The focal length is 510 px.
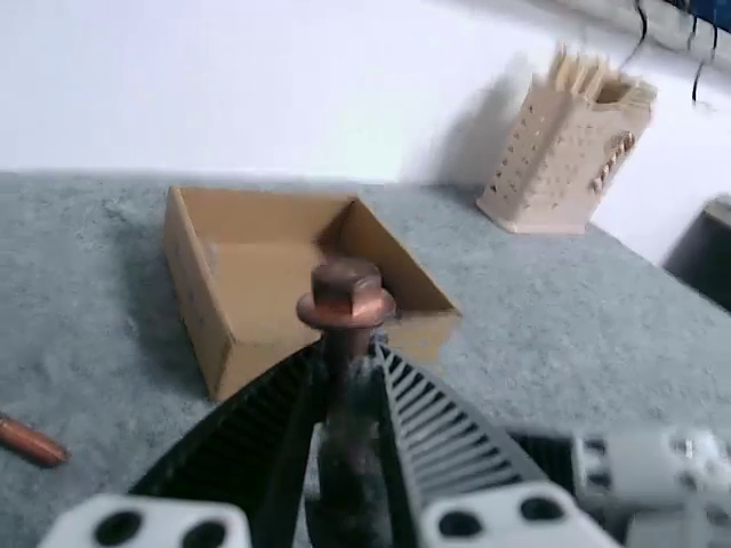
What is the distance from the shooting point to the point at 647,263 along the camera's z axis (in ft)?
2.102

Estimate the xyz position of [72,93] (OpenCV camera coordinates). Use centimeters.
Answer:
(-22.2, -13.6, 39.1)

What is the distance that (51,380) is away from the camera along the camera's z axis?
258 millimetres

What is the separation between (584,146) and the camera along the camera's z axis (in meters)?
0.538

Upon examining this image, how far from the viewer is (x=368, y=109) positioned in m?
0.522

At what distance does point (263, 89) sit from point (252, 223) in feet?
0.466

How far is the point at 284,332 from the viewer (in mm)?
337

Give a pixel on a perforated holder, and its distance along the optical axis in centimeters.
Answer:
(565, 143), 52.8 centimeters

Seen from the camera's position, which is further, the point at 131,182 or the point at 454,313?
the point at 131,182

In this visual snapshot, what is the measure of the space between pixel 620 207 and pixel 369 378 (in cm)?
80.0

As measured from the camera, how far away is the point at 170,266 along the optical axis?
35.4 centimetres

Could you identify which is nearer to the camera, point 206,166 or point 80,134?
point 80,134

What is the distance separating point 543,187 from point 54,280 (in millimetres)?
460

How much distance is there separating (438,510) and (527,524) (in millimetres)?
12

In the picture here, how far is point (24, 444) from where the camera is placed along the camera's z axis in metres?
0.221

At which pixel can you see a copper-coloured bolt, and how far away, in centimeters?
(345, 301), 10.7 centimeters

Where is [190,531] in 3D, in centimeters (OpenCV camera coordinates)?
(-2.4, 3.6, 7.1)

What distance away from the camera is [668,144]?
759mm
